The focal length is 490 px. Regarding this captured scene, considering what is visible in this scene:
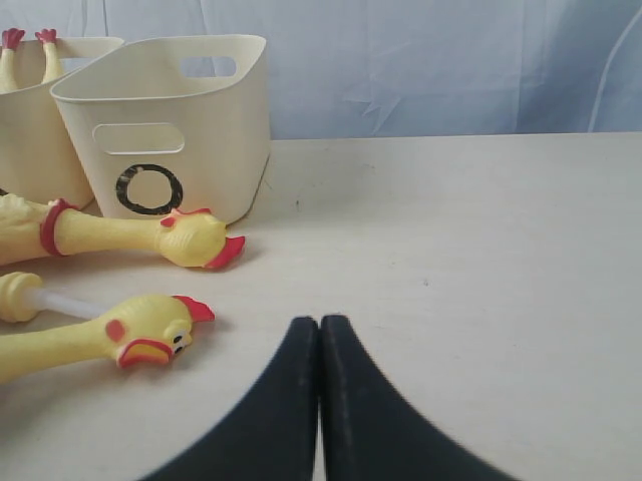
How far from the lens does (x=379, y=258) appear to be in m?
0.45

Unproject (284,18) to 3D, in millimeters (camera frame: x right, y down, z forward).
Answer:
(-53, -302, 744)

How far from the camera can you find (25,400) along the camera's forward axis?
33.9 centimetres

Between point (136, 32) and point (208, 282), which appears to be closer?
point (208, 282)

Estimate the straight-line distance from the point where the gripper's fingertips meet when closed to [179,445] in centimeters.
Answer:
22.8

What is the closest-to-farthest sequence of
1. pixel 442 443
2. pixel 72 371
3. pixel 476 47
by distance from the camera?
pixel 442 443, pixel 72 371, pixel 476 47

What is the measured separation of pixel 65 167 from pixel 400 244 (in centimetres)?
35.3

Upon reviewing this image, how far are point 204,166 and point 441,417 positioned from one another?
0.29 metres

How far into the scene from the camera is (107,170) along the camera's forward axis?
0.46 metres

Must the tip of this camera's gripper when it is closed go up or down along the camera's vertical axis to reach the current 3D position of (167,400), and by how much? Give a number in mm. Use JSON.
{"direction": "down", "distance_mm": 88}

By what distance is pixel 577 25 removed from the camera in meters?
0.70

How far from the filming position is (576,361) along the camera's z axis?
33.9cm

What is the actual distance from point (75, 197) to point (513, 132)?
0.63 meters

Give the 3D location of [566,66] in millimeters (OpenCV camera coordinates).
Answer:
(361, -225, 732)

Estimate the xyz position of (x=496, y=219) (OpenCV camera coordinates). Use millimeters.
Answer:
(175, 0, 493)

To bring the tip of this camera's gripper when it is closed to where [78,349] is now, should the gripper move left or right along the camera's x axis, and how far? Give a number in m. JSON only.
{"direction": "left", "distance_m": 0.157}

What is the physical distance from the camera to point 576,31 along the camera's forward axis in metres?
0.70

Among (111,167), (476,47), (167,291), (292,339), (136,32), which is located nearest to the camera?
(292,339)

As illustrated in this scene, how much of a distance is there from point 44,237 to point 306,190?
0.27 metres

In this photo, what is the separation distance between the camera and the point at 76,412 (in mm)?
329

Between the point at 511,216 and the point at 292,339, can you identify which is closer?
the point at 292,339

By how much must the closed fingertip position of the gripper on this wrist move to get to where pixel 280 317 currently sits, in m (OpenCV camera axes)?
(-0.031, 0.045, 0.272)

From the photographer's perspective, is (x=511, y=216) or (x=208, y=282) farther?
(x=511, y=216)

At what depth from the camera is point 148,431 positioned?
313 millimetres

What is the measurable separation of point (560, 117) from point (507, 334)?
1.743ft

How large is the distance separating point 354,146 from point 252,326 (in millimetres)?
351

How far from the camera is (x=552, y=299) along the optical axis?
0.39m
